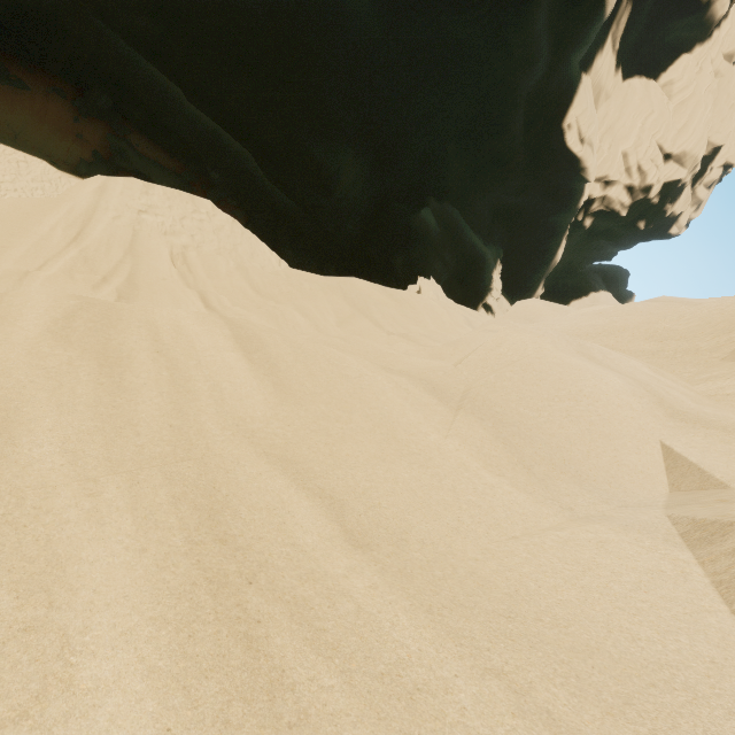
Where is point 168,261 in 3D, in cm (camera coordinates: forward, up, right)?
(1041, 301, -564)

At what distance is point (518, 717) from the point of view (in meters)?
1.02

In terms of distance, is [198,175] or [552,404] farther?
[198,175]

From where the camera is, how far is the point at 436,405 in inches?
127

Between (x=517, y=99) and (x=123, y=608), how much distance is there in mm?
37722

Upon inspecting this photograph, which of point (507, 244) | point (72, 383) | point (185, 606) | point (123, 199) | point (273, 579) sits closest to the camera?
point (185, 606)

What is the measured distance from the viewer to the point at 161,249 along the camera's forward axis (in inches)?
417

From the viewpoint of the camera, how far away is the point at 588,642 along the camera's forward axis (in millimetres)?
1312

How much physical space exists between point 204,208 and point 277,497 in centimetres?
1591

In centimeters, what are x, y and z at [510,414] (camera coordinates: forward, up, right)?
(314, -40, 122)

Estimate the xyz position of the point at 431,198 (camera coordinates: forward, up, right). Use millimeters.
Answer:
(32062, 14779, 5561)

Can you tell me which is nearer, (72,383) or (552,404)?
(72,383)

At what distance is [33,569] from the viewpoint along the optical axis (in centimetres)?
127

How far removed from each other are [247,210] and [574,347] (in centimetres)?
2931

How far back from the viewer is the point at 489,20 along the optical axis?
2334 centimetres

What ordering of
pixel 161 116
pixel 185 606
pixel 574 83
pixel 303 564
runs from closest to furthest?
pixel 185 606
pixel 303 564
pixel 161 116
pixel 574 83

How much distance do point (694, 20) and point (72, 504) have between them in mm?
69725

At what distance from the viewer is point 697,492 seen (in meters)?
2.47

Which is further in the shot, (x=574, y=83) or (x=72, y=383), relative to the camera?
(x=574, y=83)

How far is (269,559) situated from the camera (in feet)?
5.00

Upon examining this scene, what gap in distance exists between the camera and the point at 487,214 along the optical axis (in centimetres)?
3909

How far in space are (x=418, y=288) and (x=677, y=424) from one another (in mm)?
24534

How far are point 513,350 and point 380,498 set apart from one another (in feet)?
8.59
